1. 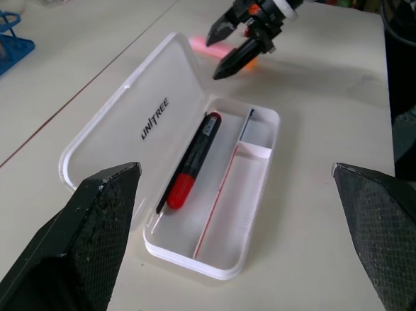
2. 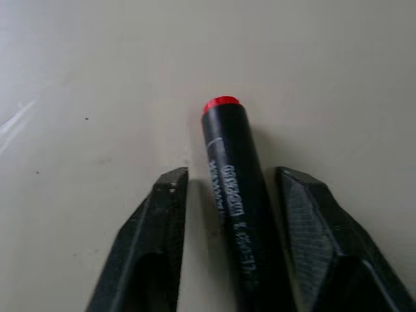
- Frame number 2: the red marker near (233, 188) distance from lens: 91 mm.
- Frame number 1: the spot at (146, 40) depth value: 444 mm.
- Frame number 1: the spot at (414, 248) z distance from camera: 62 mm.
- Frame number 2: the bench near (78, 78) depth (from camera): 129 mm.
